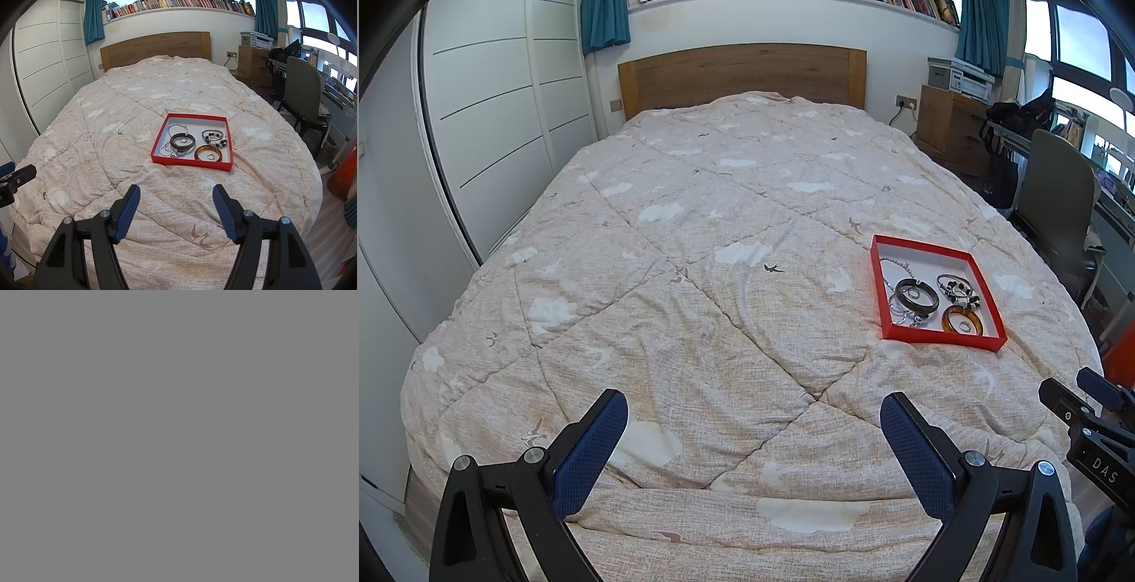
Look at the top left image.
Please give distance of the bedspread at (125,169) from the red tray at (230,143).
Answer:
29.5cm.
Determine the additional camera distance of point (79,112) over point (181,224).
Answer:
47.1cm.
Looking from the camera, how much further away is point (143,56) than point (276,121)?
Answer:
106.3cm.
i need the depth for the bedspread at (125,169)
Answer:
34.9cm.
I want to know how far the red tray at (230,143) is from the camera.
Answer:
35.9cm.
